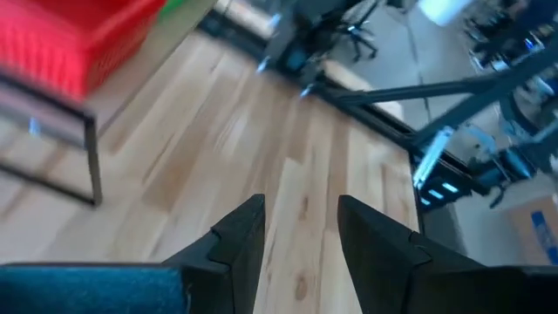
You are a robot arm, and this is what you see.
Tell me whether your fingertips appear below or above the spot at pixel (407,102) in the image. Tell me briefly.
In the image, the fingertips are below the spot at pixel (407,102).
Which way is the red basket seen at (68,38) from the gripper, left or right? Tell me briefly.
Confirmed: left.
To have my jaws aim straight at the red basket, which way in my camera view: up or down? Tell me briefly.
Up, in the image.
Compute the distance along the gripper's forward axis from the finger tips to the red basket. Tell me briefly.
The red basket: 8.1 centimetres.
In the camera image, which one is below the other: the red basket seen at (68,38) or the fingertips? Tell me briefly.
The fingertips appear below the red basket seen at (68,38) in the camera image.
